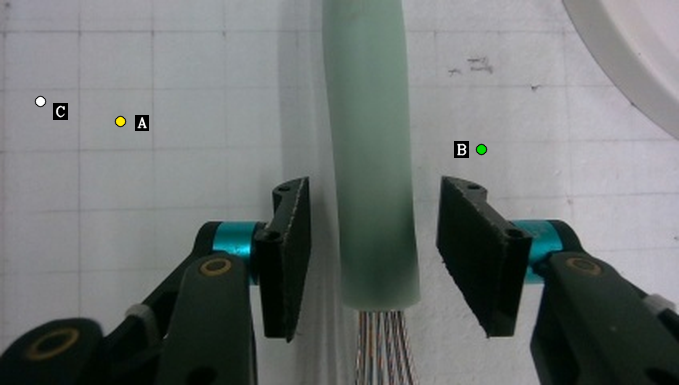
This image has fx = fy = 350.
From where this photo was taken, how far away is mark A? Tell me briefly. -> The z-distance from the camera to mark A is 11.3 cm.
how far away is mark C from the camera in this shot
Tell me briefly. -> The z-distance from the camera to mark C is 11.2 cm.
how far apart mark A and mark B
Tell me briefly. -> The real-world distance between mark A and mark B is approximately 12.0 cm.
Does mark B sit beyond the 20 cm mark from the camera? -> No
